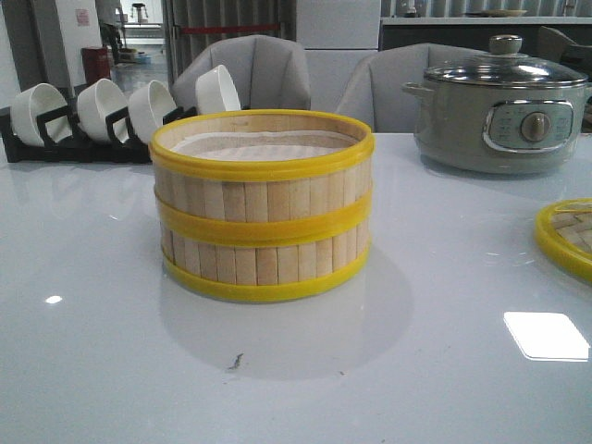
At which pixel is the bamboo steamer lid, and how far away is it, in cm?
(563, 228), 47.9 cm
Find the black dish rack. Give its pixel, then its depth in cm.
(109, 147), 78.7 cm
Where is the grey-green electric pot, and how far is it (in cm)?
(464, 129), 66.5 cm
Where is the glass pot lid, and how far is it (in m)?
(506, 64), 0.697 m
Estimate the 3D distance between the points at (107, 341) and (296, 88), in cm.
121.0
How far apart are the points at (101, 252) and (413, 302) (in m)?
0.332
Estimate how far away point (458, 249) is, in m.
0.495
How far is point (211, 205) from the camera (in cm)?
37.1
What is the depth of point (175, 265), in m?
0.425
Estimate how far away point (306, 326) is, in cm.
37.7
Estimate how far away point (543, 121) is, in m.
0.623
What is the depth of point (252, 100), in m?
1.579
